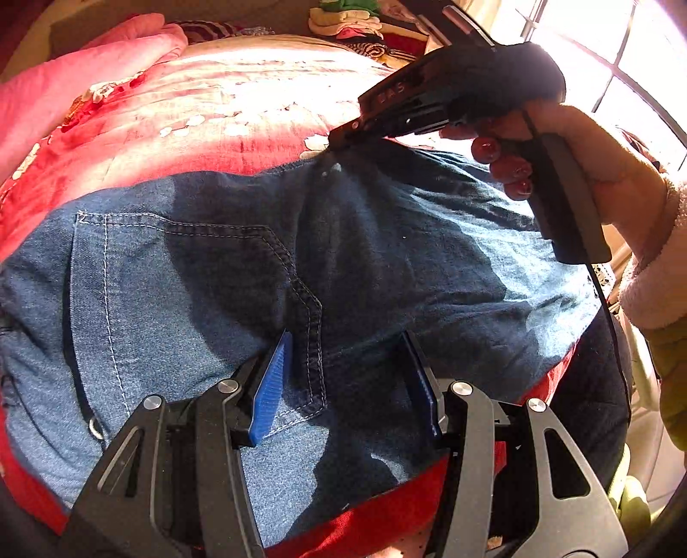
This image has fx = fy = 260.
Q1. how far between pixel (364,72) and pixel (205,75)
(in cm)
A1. About 35.5 centimeters, straight-line.

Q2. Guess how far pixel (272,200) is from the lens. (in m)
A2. Maybe 0.136 meters.

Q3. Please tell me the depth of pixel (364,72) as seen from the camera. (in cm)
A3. 48.1 centimeters or so.

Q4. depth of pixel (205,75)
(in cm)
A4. It's roughly 31.1 centimeters from the lens.

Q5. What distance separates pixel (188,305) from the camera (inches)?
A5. Roughly 3.8 inches from the viewpoint.

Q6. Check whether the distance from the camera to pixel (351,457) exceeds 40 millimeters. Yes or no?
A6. yes

